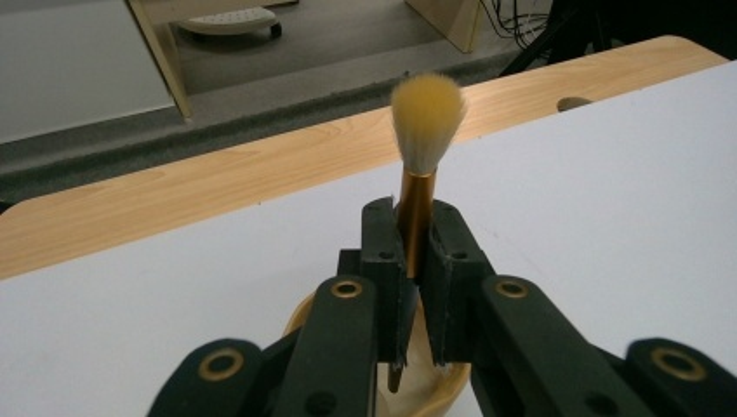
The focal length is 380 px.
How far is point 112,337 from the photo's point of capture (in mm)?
225

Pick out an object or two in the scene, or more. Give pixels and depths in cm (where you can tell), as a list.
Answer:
- makeup brush (419, 174): 8.6 cm
- cup (433, 383)

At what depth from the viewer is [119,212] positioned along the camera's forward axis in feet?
1.01

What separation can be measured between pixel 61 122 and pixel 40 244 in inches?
43.46

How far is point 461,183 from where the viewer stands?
308mm

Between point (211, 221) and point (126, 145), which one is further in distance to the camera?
point (126, 145)

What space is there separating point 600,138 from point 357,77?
1.24 meters

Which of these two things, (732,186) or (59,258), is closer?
(59,258)

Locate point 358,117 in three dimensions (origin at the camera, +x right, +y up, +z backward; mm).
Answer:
(-10, 95, -391)

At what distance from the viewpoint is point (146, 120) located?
1262 mm

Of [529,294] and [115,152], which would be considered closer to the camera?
[529,294]

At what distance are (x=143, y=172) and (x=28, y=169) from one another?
1162mm

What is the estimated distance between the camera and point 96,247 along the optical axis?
287 millimetres

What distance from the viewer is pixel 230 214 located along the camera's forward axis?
0.932 feet

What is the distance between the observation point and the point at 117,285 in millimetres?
246

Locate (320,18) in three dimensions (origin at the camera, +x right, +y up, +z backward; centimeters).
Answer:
(-22.9, 90.4, -178.1)

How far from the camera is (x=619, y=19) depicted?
121.2cm

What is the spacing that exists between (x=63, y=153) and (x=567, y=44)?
1.73m
